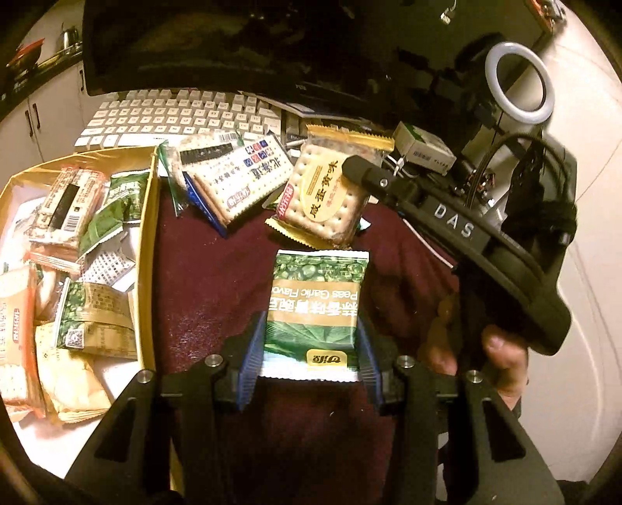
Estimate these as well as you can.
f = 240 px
[INFO] distance from camera to the dark red cloth at <217, 279> (cm): 17.8
[INFO] real distance the green pea packet at <316, 310> to the dark red cloth at <217, 279> (cm): 9.9
[INFO] proximity winner the yellow box at <149, 248> vs the green pea packet at <316, 310>: green pea packet
[INFO] point <496, 340> depth estimate (cm): 8.1
[INFO] camera-nearest of point <295, 92> and point <128, 288>: point <128, 288>
[INFO] real distance point <196, 319> to the yellow box at <149, 248> (cm): 6.3
